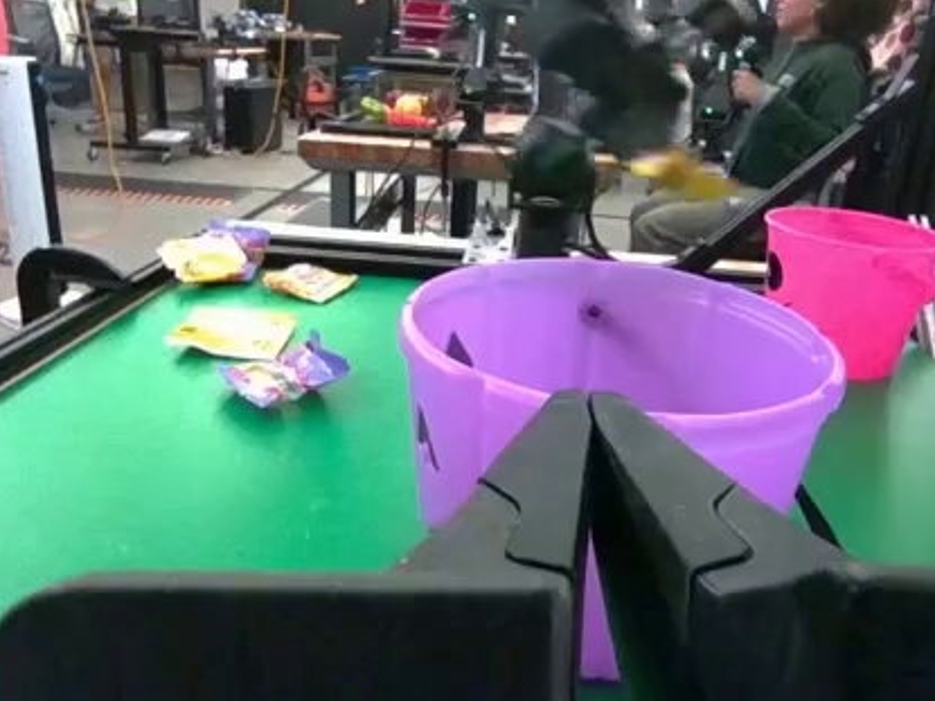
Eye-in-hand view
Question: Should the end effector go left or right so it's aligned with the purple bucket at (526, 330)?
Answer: left

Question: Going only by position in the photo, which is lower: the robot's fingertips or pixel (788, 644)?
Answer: pixel (788, 644)

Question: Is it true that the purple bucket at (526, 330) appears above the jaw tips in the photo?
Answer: yes

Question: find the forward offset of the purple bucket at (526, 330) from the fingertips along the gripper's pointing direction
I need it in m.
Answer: 0.253

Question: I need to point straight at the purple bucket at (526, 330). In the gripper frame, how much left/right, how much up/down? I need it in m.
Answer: left: 0.012, then down: 0.087

